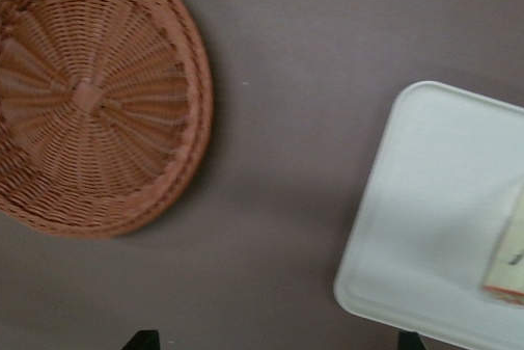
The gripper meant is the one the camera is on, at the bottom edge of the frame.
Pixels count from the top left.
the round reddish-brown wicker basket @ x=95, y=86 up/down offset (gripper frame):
5.3 inches up
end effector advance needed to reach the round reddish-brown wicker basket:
11.4 inches
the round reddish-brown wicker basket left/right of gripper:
Left
